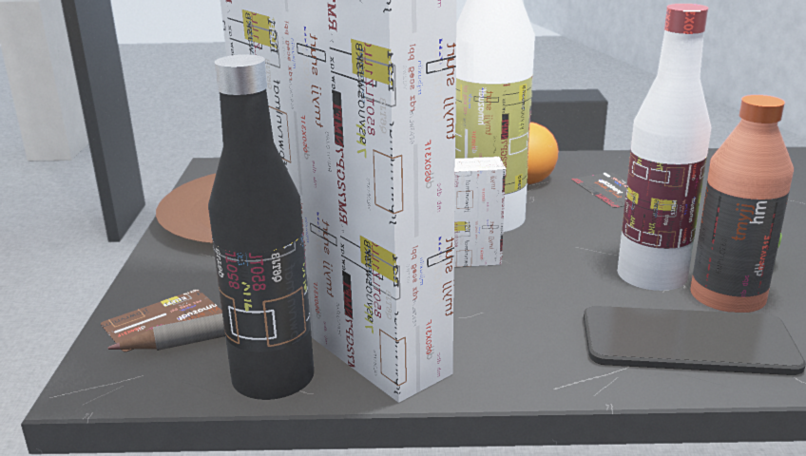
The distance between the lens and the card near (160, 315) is 0.66 metres.
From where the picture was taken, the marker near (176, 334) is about 0.61 metres away.
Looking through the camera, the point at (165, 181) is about 3.03 metres away.
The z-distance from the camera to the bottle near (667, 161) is 0.64 metres.
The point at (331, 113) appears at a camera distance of 0.52 metres.
